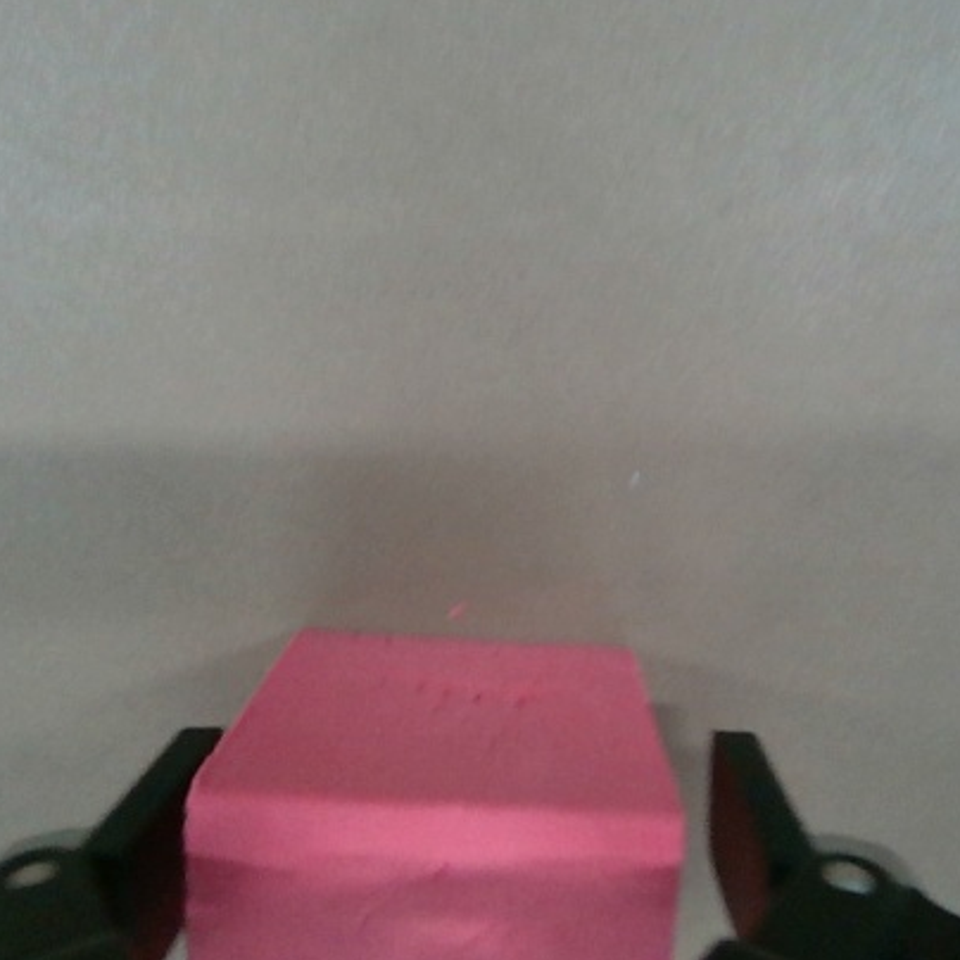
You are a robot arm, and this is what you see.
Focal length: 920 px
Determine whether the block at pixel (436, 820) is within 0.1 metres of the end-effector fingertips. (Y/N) Y
